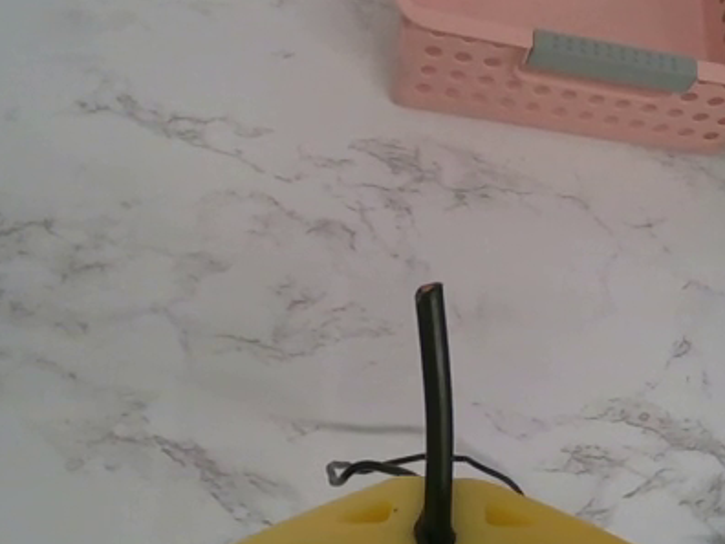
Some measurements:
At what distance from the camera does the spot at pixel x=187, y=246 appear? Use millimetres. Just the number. 355
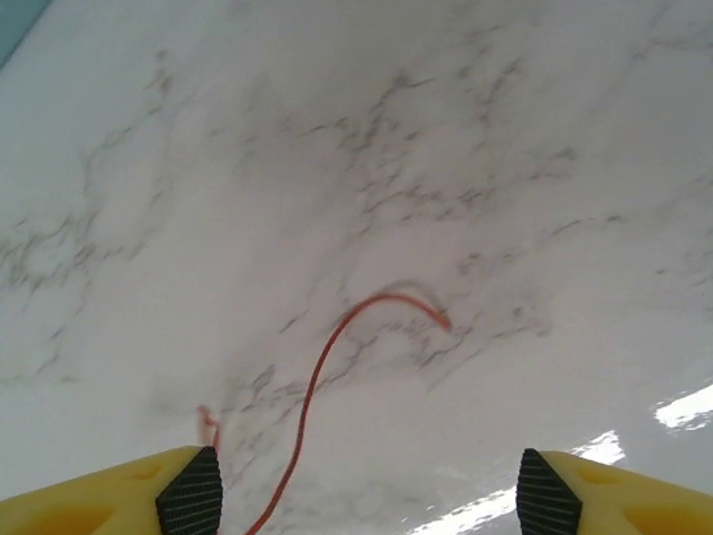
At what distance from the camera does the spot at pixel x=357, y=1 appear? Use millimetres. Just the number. 165
